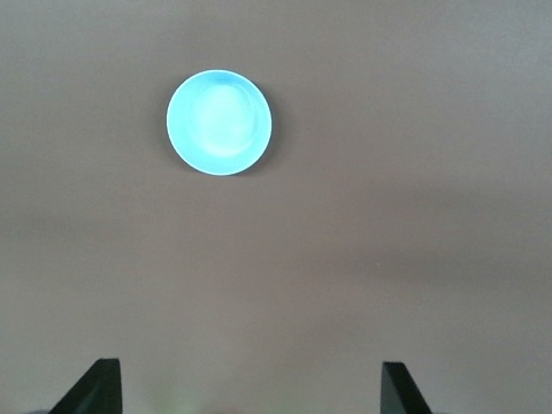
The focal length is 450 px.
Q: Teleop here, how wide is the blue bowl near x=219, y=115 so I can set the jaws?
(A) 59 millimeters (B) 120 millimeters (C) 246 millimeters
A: (B) 120 millimeters
